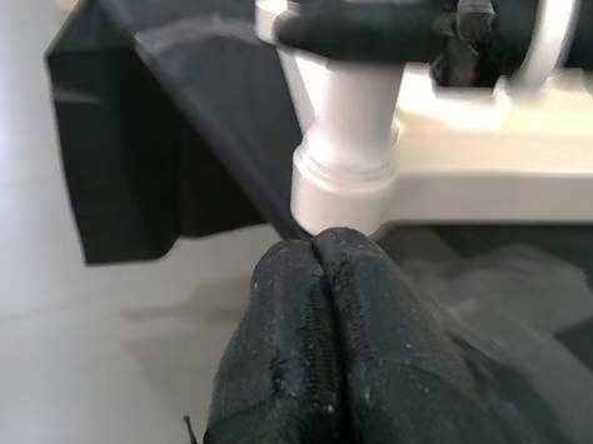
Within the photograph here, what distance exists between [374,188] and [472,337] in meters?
0.076

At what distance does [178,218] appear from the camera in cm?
85.5

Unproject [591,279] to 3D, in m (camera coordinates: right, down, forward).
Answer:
(0.140, 0.027, 0.240)

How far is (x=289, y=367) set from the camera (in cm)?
6.1

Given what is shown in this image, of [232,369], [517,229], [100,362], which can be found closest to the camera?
[232,369]

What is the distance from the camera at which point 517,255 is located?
25.0cm

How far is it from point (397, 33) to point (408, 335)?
0.484 ft

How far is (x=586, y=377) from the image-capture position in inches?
7.63

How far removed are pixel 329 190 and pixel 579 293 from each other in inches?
4.86

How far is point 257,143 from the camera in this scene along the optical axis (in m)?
0.331

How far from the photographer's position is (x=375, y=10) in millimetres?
181

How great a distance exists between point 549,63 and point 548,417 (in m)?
0.136

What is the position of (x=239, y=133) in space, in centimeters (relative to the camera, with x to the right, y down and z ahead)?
(-3.8, -6.0, 34.2)

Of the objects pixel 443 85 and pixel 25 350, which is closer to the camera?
pixel 443 85

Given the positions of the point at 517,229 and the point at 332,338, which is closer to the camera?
the point at 332,338

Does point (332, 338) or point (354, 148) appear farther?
point (354, 148)

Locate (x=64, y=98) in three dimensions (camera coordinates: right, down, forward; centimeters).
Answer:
(-30.7, -16.3, 65.3)

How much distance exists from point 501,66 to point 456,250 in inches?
3.53

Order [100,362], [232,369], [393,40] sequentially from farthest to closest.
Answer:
[100,362] > [393,40] > [232,369]

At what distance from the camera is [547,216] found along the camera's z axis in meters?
0.266

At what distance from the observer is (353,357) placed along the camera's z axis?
0.206 feet

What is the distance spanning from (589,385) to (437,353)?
0.165 m

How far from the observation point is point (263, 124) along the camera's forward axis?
35.0 cm
